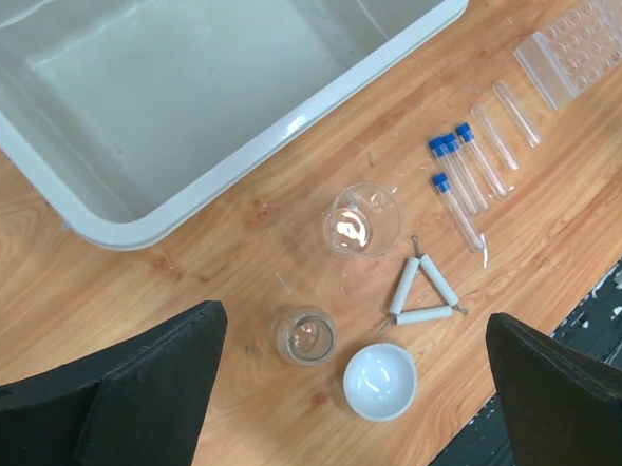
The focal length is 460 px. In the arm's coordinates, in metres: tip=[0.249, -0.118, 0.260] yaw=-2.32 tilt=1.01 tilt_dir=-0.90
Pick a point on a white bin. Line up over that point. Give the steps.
White bin: pixel (137, 97)
Where the gripper would land: (287, 311)
Offset right in the picture ~ -0.130 m
Offset up in the picture ~ 0.171 m
Picture right, in the arm's axes = (cos(yaw), sin(yaw)) = (cos(-2.32), sin(-2.32)) = (-0.681, -0.732)
Picture up, in the arm's axes = (-sin(yaw), cos(yaw)) = (0.732, -0.681)
Move = offset right * picture right + offset up * picture up = -0.130 * (-0.681, -0.732) + 0.171 * (0.732, -0.681) = (0.214, -0.021) m
New position = tip + move = (0.249, -0.118) + (0.214, -0.021) = (0.463, -0.139) m
Distance to move = sqrt(0.214**2 + (-0.021)**2) = 0.215 m
Lined up before the move (within 0.02 m)? 0.215 >= 0.02, so no
